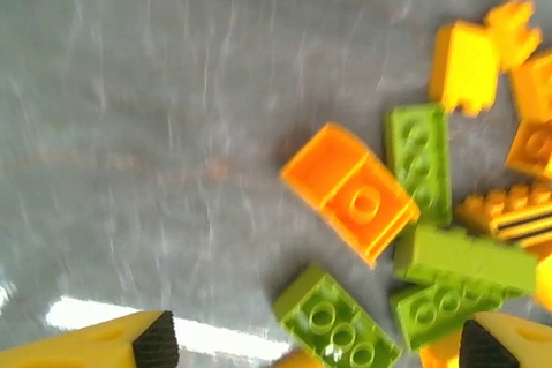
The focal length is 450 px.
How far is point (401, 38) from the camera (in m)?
0.24
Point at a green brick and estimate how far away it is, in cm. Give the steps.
Pixel: (316, 310)
Opposite edges: (314, 353), (360, 307)
Size in the image = √((360 − 314)² + (353 − 307)²) = 65 px
Actual size ≈ 3.2 cm
Distance = focal length × actual size / size in the image = 450 × 3.2 / 65 = 22.2 cm
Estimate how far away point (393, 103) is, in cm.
23.9
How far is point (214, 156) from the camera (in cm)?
21.2
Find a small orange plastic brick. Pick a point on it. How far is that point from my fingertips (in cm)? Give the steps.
Where the fingertips would meet: at (318, 332), depth ≈ 9.4 cm
Small orange plastic brick: at (334, 172), depth ≈ 19.2 cm
Forward = object depth − fingertip depth = 19.2 − 9.4 = 9.8 cm
Right of the fingertips ≈ 0.8 cm
Down from the fingertips ≈ -3.2 cm
Distance = √(forward² + right² + down²) = √(9.8² + 0.8² + (-3.2)²) = 10.3 cm
